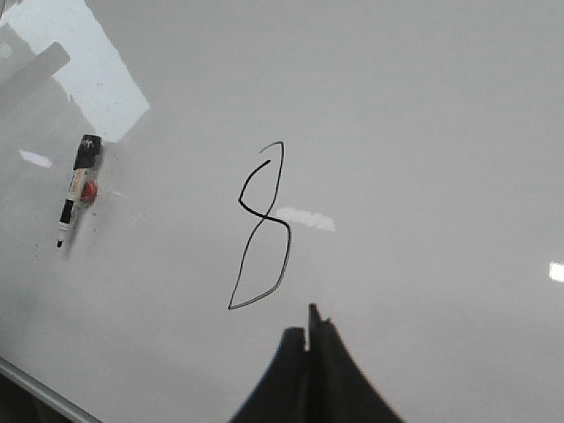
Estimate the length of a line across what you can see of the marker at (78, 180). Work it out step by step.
Physical span ~ 14.0 cm
Endpoints: (57, 246), (94, 136)
Span in pixels = sqrt((94 - 57)**2 + (246 - 136)**2) = 116 px
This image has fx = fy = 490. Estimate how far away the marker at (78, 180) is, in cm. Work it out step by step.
Distance = focal length * physical span / span in pixels = 490 * 14.0 / 116 = 59.1 cm
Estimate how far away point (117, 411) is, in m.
0.533
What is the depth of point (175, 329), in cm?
50.9
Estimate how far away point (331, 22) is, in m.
0.485
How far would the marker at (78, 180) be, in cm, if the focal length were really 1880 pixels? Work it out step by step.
Distance = focal length * physical span / span in pixels = 1880 * 14.0 / 116 = 226.9 cm
